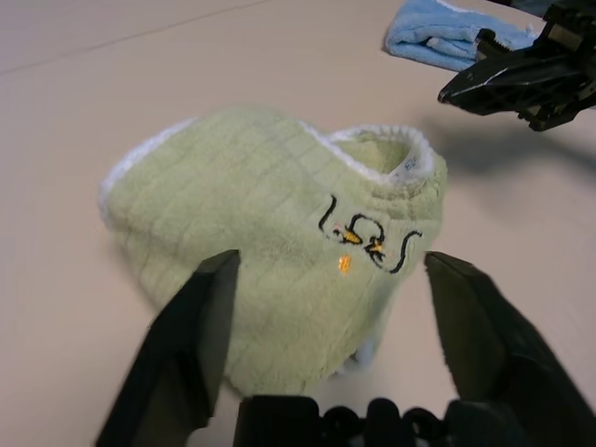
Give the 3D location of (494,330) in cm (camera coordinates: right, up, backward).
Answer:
(4.4, -2.3, -8.2)

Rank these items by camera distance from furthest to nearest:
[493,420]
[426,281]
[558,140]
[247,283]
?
[558,140] > [426,281] > [247,283] > [493,420]

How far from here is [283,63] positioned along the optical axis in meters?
0.400

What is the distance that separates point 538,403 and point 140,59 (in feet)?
1.407

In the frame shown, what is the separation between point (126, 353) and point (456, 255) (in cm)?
20.2

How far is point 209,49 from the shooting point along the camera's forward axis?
0.406 m

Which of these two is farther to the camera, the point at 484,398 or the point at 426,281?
the point at 426,281

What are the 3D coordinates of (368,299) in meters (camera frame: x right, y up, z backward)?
(0.031, -0.031, -0.159)

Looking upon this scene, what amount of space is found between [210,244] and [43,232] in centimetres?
12.8

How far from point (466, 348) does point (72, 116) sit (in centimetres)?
33.4

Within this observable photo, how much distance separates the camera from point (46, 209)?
0.768 ft

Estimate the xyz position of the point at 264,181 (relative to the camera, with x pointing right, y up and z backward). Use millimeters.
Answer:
(-16, 23, -177)

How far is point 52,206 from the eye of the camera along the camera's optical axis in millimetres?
236

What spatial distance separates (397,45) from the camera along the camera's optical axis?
0.437 metres

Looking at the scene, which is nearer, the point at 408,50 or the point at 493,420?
the point at 493,420

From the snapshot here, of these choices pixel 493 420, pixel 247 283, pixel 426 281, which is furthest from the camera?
pixel 426 281

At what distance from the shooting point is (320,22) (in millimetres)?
490

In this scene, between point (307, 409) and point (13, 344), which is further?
point (13, 344)

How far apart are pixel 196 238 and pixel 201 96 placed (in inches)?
8.66

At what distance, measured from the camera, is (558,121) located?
0.240 metres

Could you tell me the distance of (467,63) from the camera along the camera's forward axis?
42.6 cm

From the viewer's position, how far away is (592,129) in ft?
1.195

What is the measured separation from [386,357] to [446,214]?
12.4 centimetres
